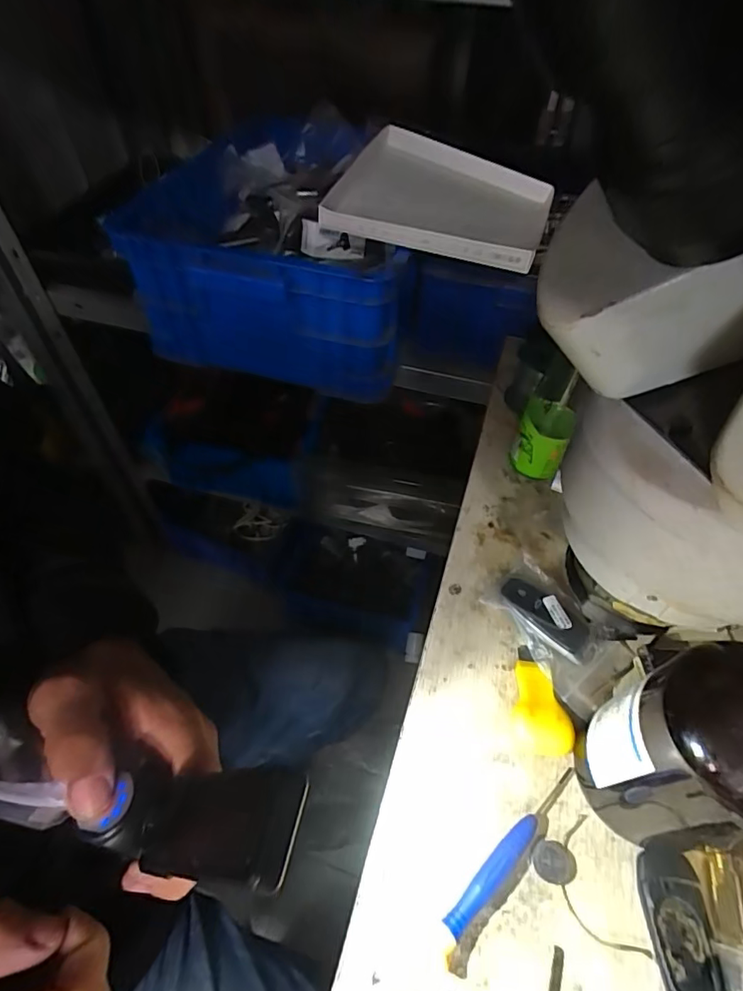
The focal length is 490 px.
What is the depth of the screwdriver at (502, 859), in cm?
27.2
